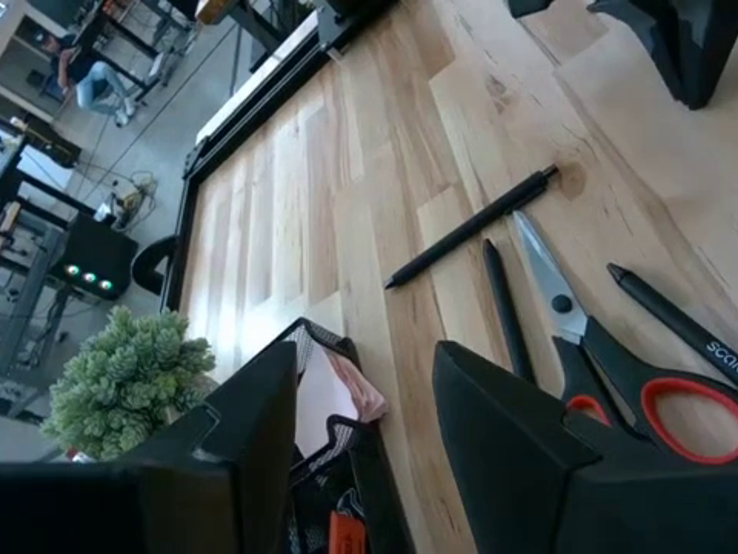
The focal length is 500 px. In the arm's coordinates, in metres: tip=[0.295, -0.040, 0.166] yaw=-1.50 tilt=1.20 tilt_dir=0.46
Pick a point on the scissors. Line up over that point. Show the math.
Scissors: at (641, 382)
Where the gripper would land: (656, 521)
Gap right in the image ≈ 0.017 m, after correcting for the viewing angle (in raw pixels, the point is left of the landing spot)
Gap up in the image ≈ 0.056 m
Image right, in the arm's axes = (cos(yaw), sin(yaw)) = (cos(-1.50), sin(-1.50)) = (0.071, -0.997)
Image up, in the arm's axes = (-sin(yaw), cos(yaw)) = (0.997, 0.071)
Move = gap right × image right + gap up × image up = 0.017 × (0.071, -0.997) + 0.056 × (0.997, 0.071) = (0.057, -0.013) m
New position = tip + move = (0.295, -0.040) + (0.057, -0.013) = (0.352, -0.053) m
Distance to move = √(0.057² + (-0.013)²) = 0.058 m
Lined up already (within 0.02 m)? 0.058 ≥ 0.02, so no
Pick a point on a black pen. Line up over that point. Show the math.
Black pen: at (532, 185)
Where the gripper would land: (656, 521)
Gap right in the image ≈ 0.006 m, after correcting for the viewing angle (in raw pixels, the point is left of the landing spot)
Gap up in the image ≈ 0.202 m
Image right, in the arm's axes = (cos(yaw), sin(yaw)) = (cos(-1.50), sin(-1.50)) = (0.071, -0.997)
Image up, in the arm's axes = (-sin(yaw), cos(yaw)) = (0.997, 0.071)
Move = gap right × image right + gap up × image up = 0.006 × (0.071, -0.997) + 0.202 × (0.997, 0.071) = (0.202, 0.008) m
New position = tip + move = (0.295, -0.040) + (0.202, 0.008) = (0.497, -0.032) m
Distance to move = √(0.202² + 0.008²) = 0.202 m
Lined up already (within 0.02 m)? 0.202 ≥ 0.02, so no
